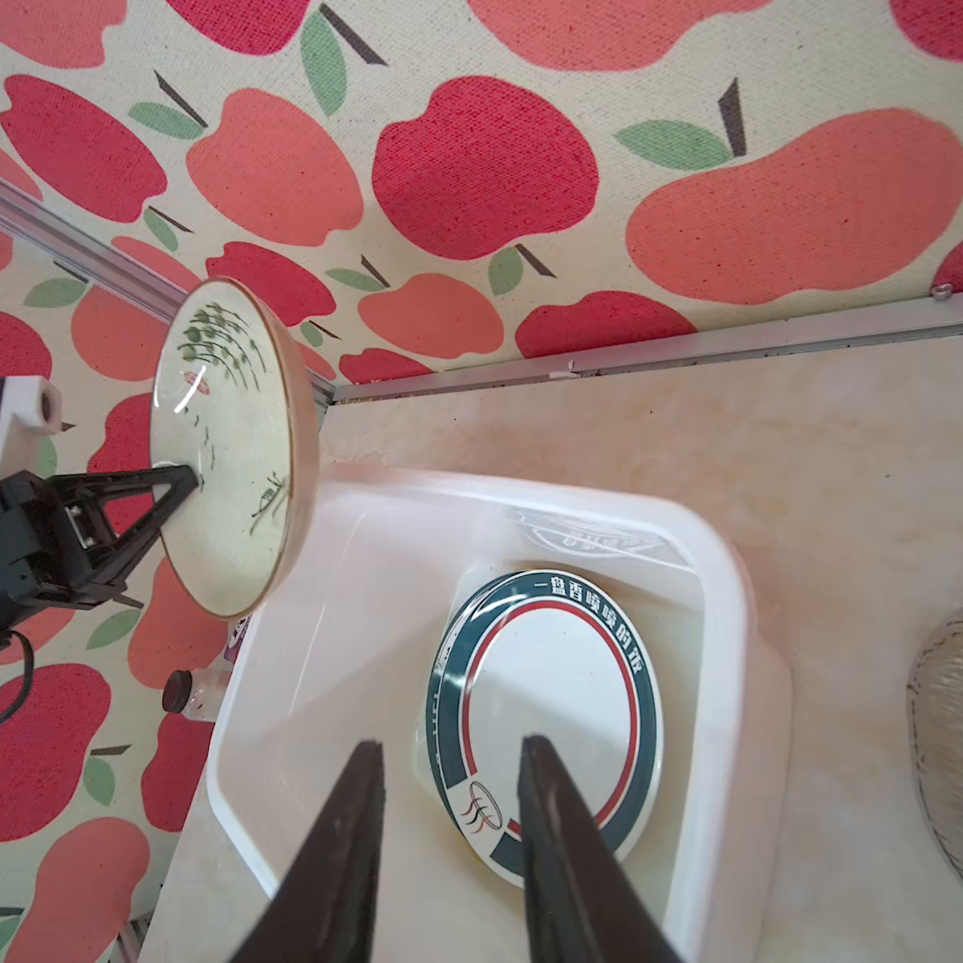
### How far ahead, along the approach direction, is the plate at column 545, row 667 from the gripper fingers? Use centimeters.
approx. 22.0 cm

### The plastic bin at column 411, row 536, relative to the gripper: left side or right side?
left

### Along the direction of approach, how far does the plastic bin lie ahead of the tips? Use centimeters.
approx. 31.8 cm

### Which way should the end effector shift to line up with the plate at column 545, row 667, left or right?
right

